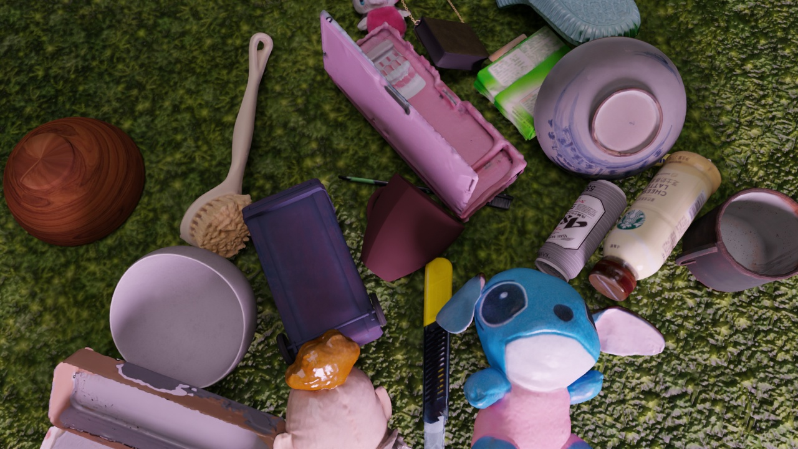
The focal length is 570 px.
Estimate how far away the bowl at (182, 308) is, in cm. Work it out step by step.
Opposite edges: (109, 316), (256, 316)
True size ≈ 14.0 cm
Size in pixels = 256 - 109 = 147 px
Distance from the camera = focal length × true size / size in pixels = 570 × 14.0 / 147 = 54.3 cm
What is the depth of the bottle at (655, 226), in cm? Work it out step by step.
Opposite edges: (703, 156), (603, 295)
True size ≈ 16.7 cm
Size in pixels = √((703 - 603)² + (295 - 156)²) = 171 px
Distance from the camera = focal length × true size / size in pixels = 570 × 16.7 / 171 = 55.7 cm
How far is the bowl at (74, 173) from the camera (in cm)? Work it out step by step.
Opposite edges: (2, 180), (145, 180)
True size ≈ 15.1 cm
Size in pixels = 145 - 2 = 143 px
Distance from the camera = focal length × true size / size in pixels = 570 × 15.1 / 143 = 60.2 cm
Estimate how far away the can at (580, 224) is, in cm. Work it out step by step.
Opposite edges: (614, 184), (549, 274)
True size ≈ 11.1 cm
Size in pixels = √((614 - 549)² + (274 - 184)²) = 111 px
Distance from the camera = focal length × true size / size in pixels = 570 × 11.1 / 111 = 57.0 cm
